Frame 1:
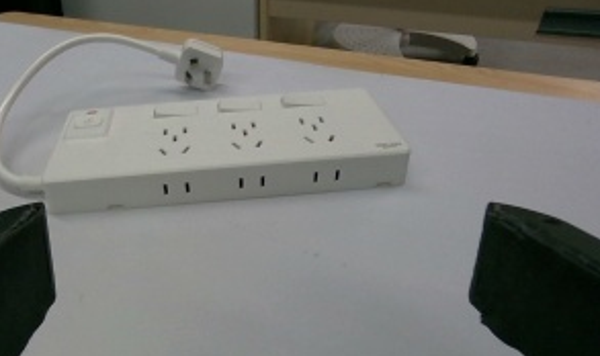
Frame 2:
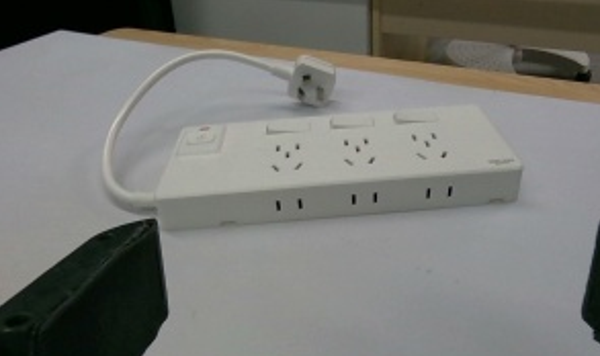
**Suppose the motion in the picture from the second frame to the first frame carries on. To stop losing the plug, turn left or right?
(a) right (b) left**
b

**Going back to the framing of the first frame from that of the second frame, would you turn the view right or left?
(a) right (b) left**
a

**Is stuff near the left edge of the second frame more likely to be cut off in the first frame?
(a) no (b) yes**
b

